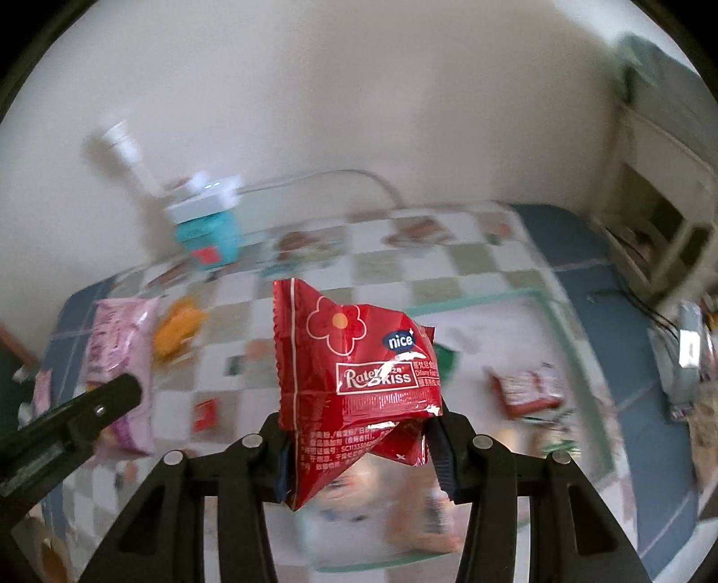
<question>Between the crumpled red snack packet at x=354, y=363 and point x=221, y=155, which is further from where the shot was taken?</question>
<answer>I'd go with point x=221, y=155.</answer>
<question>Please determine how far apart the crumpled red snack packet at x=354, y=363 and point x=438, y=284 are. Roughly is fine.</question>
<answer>0.28 m or so.</answer>
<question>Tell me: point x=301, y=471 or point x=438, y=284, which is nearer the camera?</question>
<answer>Point x=301, y=471.</answer>
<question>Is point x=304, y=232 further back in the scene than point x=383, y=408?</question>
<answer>yes</answer>
